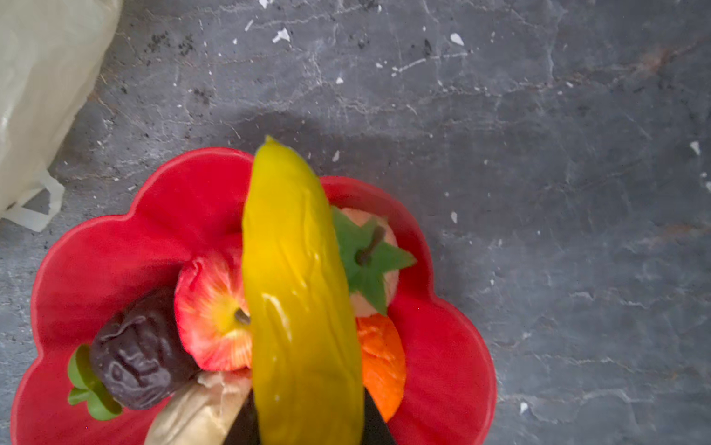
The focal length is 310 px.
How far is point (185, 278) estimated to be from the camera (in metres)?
0.14

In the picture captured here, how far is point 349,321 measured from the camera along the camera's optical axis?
2.84 inches

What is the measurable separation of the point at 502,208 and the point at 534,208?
0.066ft

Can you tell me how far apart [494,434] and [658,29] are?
0.26m

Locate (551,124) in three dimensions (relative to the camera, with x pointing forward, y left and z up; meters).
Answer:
(0.219, -0.122, 0.059)

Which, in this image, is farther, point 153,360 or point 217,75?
point 217,75

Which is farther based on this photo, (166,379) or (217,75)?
(217,75)

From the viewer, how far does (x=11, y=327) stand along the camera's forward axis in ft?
0.62

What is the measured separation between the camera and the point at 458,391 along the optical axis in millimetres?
179

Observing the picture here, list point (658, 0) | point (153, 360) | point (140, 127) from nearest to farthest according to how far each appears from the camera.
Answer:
point (153, 360), point (140, 127), point (658, 0)

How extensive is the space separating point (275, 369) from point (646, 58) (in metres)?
0.28

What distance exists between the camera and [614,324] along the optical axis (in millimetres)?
230

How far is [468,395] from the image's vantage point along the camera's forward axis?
17.6 cm

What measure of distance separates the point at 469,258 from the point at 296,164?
0.17m

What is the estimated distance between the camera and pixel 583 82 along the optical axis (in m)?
0.22

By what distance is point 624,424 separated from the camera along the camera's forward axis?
235 mm

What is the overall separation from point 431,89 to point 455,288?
0.401 ft

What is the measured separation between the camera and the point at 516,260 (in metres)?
0.22

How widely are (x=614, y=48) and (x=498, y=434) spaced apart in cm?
24.4

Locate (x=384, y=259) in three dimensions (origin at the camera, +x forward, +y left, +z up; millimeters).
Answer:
(136, -11, -15)

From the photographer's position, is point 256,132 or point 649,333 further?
point 649,333

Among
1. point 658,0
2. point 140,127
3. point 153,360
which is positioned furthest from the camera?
point 658,0

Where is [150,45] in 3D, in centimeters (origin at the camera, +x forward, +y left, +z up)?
(18.9, 13.6, 11.0)
